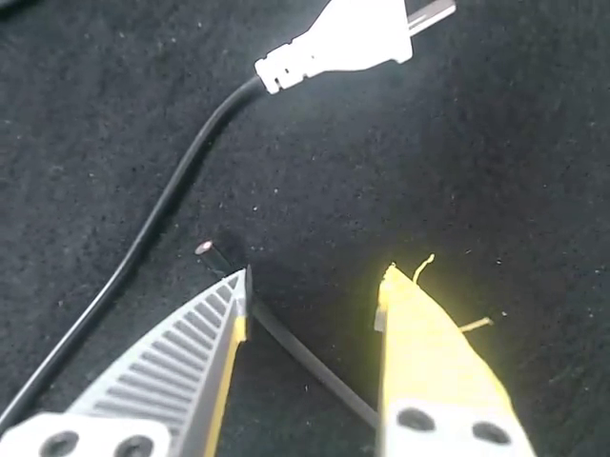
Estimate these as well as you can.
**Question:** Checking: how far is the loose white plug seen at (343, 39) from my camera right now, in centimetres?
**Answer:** 10.7 centimetres

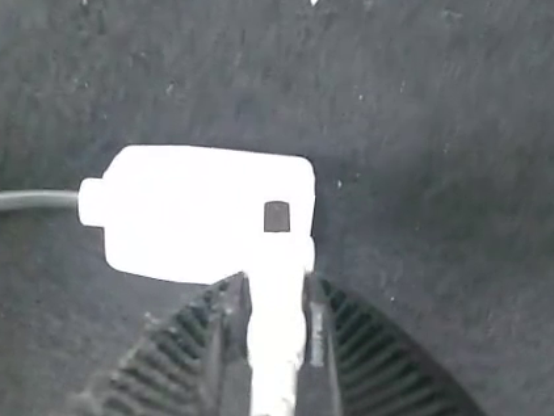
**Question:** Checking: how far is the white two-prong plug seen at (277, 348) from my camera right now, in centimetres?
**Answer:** 12.3 centimetres

